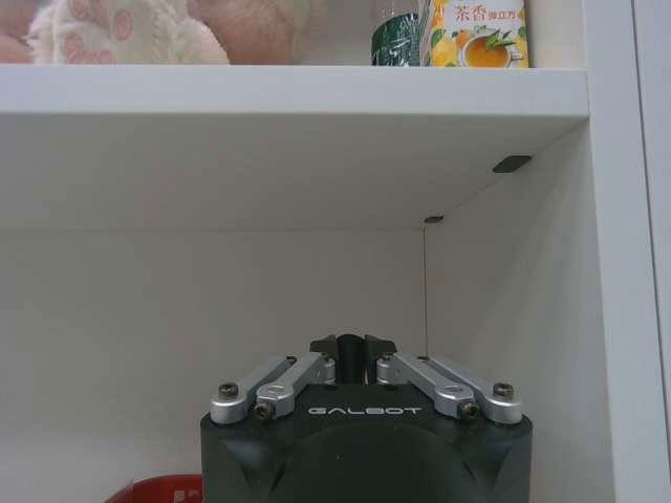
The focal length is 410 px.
The photo places the spot at pixel (x=264, y=285) at a depth of 37.0 cm.
From the viewpoint of this photo, the spot at pixel (x=428, y=307) is 36.4 cm away.
The distance between the camera and the spot at pixel (x=81, y=74) comes out to 13.8 cm.
Checking the spot at pixel (x=541, y=103) against the spot at pixel (x=177, y=182), the farther from the camera turns out to be the spot at pixel (x=177, y=182).
A straight line from the spot at pixel (x=541, y=103) to the spot at pixel (x=177, y=182) would be 17.5 cm long.
